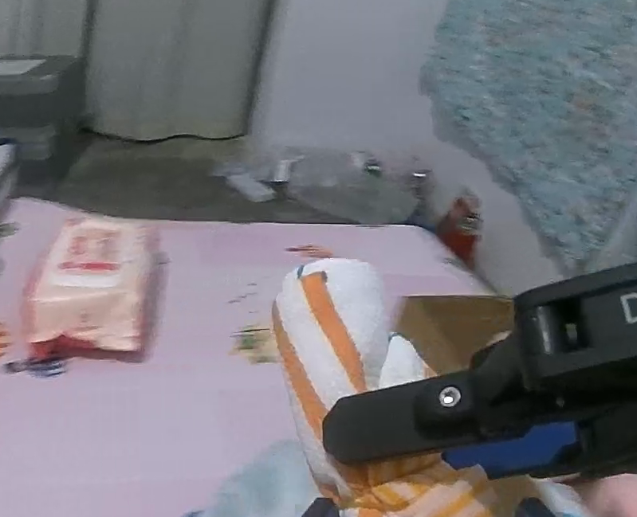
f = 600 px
From where this photo was taken, how far away is the point at (235, 446)?
Options: 11 inches | 29 inches | 18 inches
=> 18 inches
Judging by depth only, is the point at (136, 436) nearer to the viewer than the point at (0, 489)?
Options: No | Yes
=> No
How much distance separates the camera from the point at (336, 430)?
Options: 6 inches | 3 inches
=> 6 inches
Going by depth from the camera, is the point at (324, 149) the nearer one relative to the point at (390, 429)?
Options: Yes | No
=> No
In the actual world, the point at (390, 429) is how far from the point at (324, 149)?
Options: 159 inches | 87 inches
=> 87 inches
Is the camera more than 40 inches away from the point at (128, 190)?
Options: No | Yes
=> Yes
What's the distance between the point at (128, 190) and the point at (0, 489)?
Options: 121 inches | 39 inches | 69 inches | 22 inches
=> 69 inches
